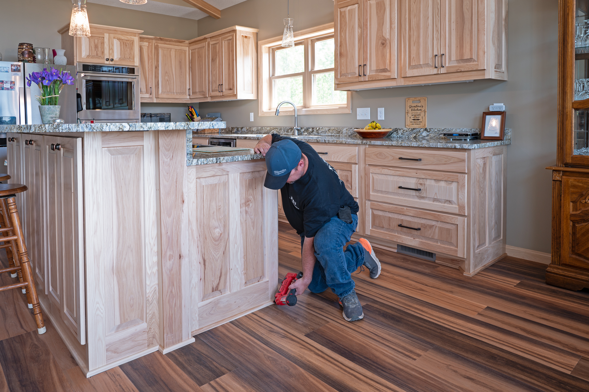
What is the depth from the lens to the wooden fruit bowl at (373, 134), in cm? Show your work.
Edges: (354, 131), (391, 130)
Physical span across the line of sight ≈ 32.5 cm
Span in the image = sqrt((391 - 354)^2 + (131 - 130)^2) = 37 px
Focal length ≈ 420 px
Distance = focal length * physical span / span in the image = 420 * 32.5 / 37 = 368.9 cm
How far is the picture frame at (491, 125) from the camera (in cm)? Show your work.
Edges: (493, 111), (493, 140)
Physical span across the line of sight ≈ 21.5 cm
Span in the image = 140 - 111 = 29 px
Distance = focal length * physical span / span in the image = 420 * 21.5 / 29 = 311.4 cm
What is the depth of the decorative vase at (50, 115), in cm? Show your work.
Edges: (38, 106), (60, 106)
Physical span across the line of sight ≈ 9.6 cm
Span in the image = 60 - 38 = 22 px
Distance = focal length * physical span / span in the image = 420 * 9.6 / 22 = 183.3 cm
